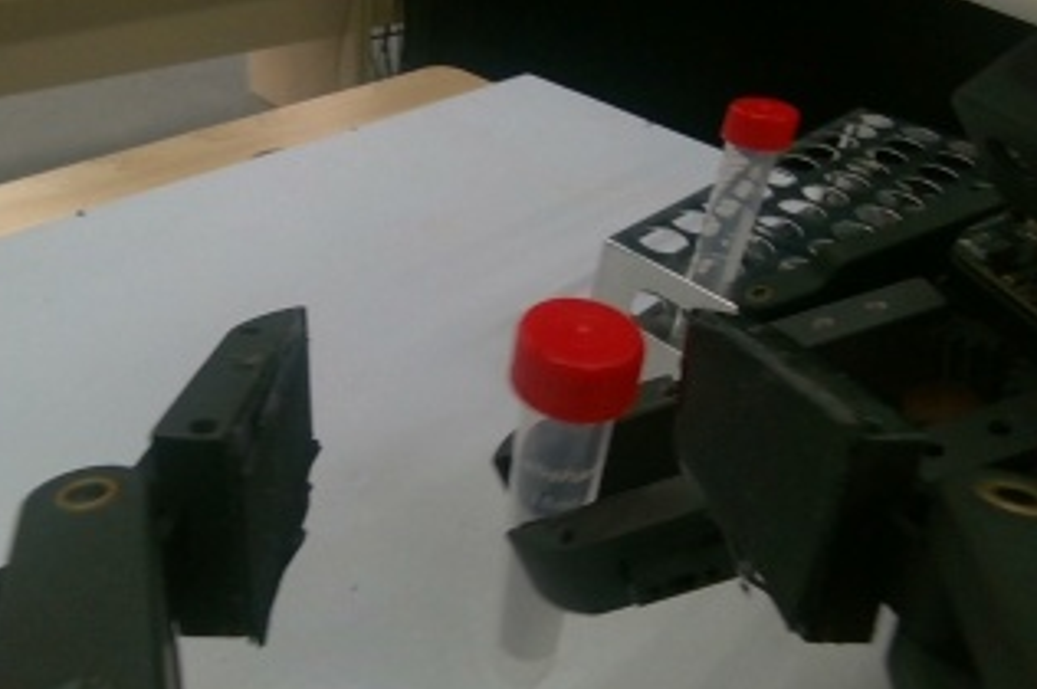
the red cap located at <579, 346> depth estimate	10.9 centimeters
the red cap located at <579, 346> aperture needed	1.9 centimeters
